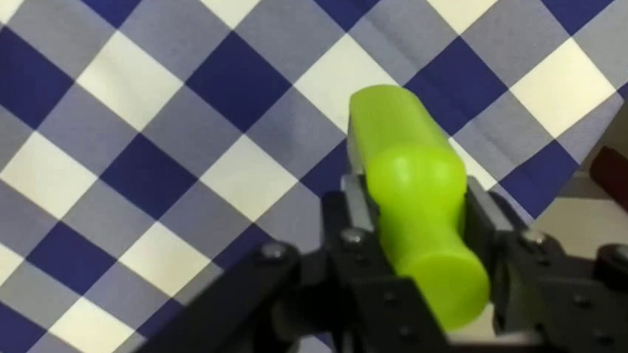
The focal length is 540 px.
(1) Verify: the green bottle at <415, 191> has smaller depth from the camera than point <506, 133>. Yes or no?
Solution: yes
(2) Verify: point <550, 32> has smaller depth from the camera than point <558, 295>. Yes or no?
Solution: no
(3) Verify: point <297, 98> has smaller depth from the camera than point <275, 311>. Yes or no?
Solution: no
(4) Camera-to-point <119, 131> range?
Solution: around 311 mm
